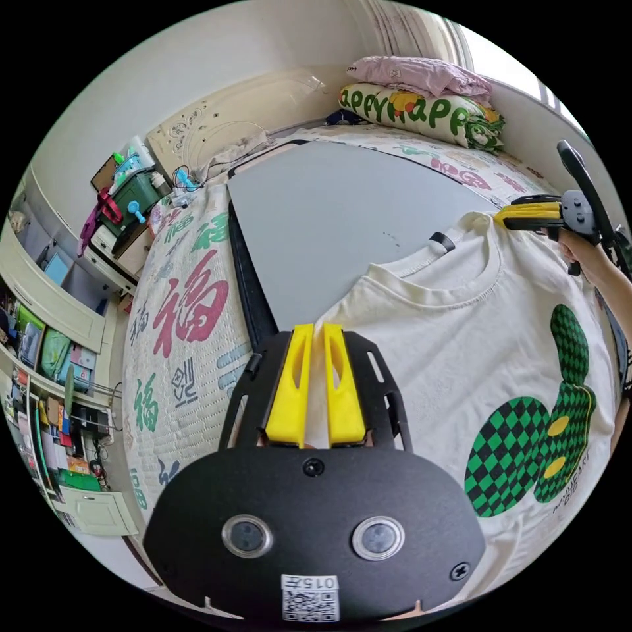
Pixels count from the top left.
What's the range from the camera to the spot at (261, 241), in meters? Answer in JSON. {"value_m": 0.568}
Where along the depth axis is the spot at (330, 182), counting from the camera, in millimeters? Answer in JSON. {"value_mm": 628}
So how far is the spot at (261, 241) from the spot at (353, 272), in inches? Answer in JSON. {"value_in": 13.5}
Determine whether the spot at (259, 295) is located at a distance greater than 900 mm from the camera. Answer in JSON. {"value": false}
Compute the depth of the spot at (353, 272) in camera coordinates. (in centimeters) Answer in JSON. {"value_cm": 43.2}
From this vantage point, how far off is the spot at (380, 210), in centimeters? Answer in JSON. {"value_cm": 50.0}
